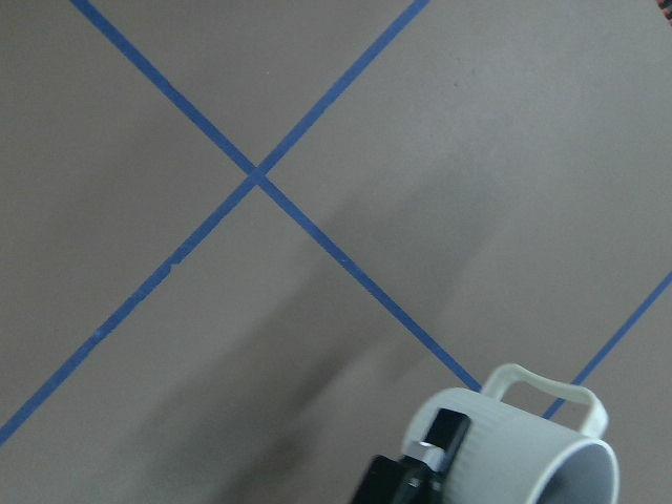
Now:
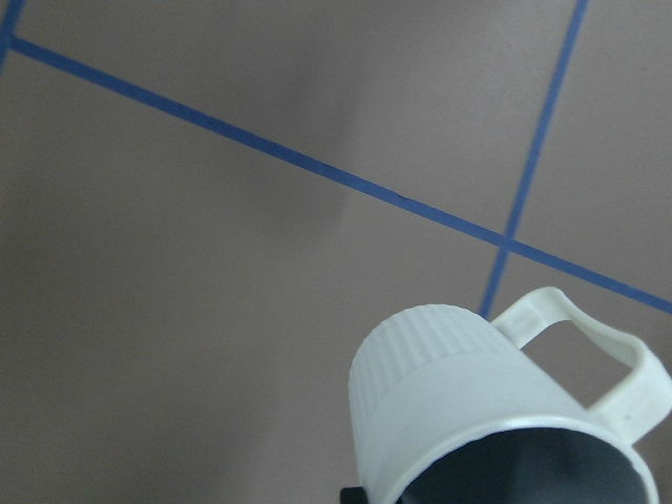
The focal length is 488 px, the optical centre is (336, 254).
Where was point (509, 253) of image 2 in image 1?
[254, 186]
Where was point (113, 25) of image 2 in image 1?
out of view
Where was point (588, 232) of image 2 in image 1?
[338, 201]
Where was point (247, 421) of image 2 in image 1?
out of view
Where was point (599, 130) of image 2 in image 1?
[385, 115]
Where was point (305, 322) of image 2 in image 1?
[18, 158]
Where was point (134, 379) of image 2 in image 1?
out of view
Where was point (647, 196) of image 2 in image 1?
[406, 195]
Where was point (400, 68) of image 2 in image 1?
out of view
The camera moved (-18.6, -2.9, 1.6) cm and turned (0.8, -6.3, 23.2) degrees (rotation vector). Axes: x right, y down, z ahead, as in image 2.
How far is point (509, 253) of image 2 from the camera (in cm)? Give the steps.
In image 1: (254, 186)
Lens distortion: small
Without the rotation = (254, 186) rotated by (-0.8, 6.3, -23.2) degrees = (289, 220)
Parallax in x = 289 - 509 = -220 px
Pixels from centre = 289 - 336 = -47 px
Depth = (focal length * move right - pixels from centre * move ahead) / parallax = (488 * (-18.6) - (-47) * 1.6) / (-220) = (-9076.8 - (-75.2)) / (-220) = -9001.6 / (-220) = 40.9 cm
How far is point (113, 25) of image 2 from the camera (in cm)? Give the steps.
In image 1: out of view, so can't triangulate
Depth by eye ≈ 35.1 cm
